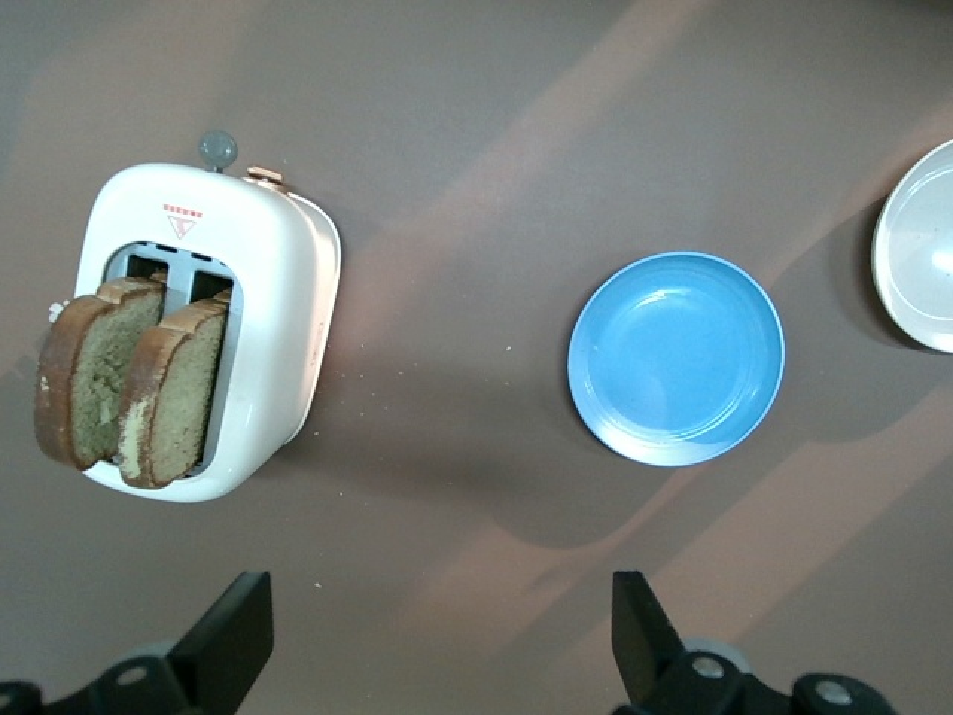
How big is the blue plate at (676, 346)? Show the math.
Real size ≈ 19.9 cm
Edge pixels: (569, 358), (783, 358)
Size in pixels = 783 − 569 = 214 px
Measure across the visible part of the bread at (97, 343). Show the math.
Real size ≈ 10.8 cm
Edge pixels: (58, 460), (119, 278)
Size in pixels = √((119 − 58)² + (460 − 278)²) = 192 px
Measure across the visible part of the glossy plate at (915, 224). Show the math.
Real size ≈ 15.3 cm
Edge pixels: (912, 169), (912, 335)
Size in pixels = 335 − 169 = 166 px
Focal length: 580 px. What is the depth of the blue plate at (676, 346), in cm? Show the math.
Depth = focal length × real size / size in pixels = 580 × 19.9 / 214 = 53.9 cm
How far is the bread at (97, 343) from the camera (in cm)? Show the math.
Depth = focal length × real size / size in pixels = 580 × 10.8 / 192 = 32.6 cm
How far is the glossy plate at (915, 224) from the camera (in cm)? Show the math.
Depth = focal length × real size / size in pixels = 580 × 15.3 / 166 = 53.5 cm
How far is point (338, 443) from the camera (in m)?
0.56
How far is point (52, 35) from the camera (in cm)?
48.3
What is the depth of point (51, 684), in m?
0.59
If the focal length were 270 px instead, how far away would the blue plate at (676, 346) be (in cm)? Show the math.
Depth = focal length × real size / size in pixels = 270 × 19.9 / 214 = 25.1 cm
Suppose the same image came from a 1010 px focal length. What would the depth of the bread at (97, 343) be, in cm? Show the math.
Depth = focal length × real size / size in pixels = 1010 × 10.8 / 192 = 56.8 cm
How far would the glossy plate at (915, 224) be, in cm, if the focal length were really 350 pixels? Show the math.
Depth = focal length × real size / size in pixels = 350 × 15.3 / 166 = 32.3 cm
